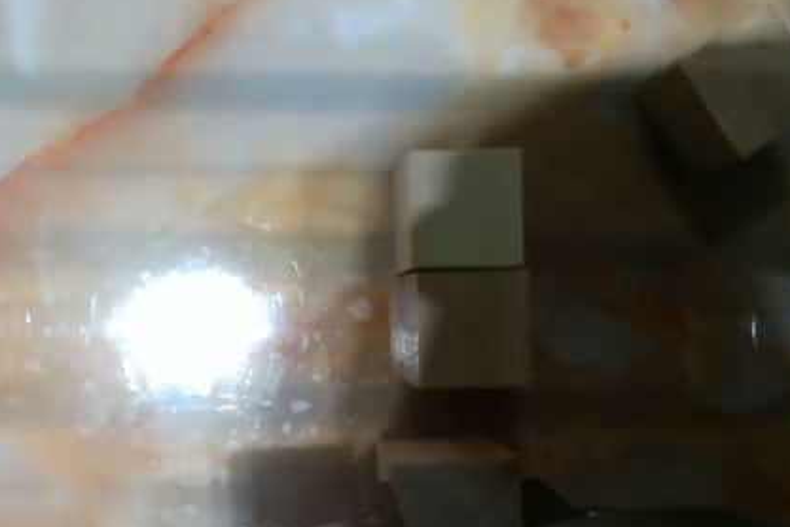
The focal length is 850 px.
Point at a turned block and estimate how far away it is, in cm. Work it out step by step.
Position in the image: (741, 91)
Edge pixels: (704, 47), (765, 145)
Apparent span = √((765 - 704)² + (145 - 47)²) = 115 px
Physical span ≈ 3.0 cm
Distance = focal length · physical span / apparent span = 850 · 3.0 / 115 = 22.2 cm
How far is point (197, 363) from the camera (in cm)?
24.6
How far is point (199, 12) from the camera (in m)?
0.247
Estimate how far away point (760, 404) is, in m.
0.250
